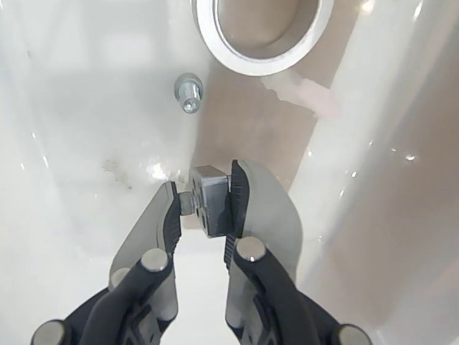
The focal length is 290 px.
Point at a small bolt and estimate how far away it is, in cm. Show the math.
Pixel: (187, 92)
Edges: (188, 72), (188, 113)
Span in pixels = 113 - 72 = 41 px
Actual span: about 1.7 cm
Distance from the camera = focal length * actual span / span in pixels = 290 * 1.7 / 41 = 12.0 cm
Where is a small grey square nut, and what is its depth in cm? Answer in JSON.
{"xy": [209, 206], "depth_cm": 12.2}
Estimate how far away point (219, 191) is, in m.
0.122
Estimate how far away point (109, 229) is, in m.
0.176
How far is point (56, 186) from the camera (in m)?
0.152
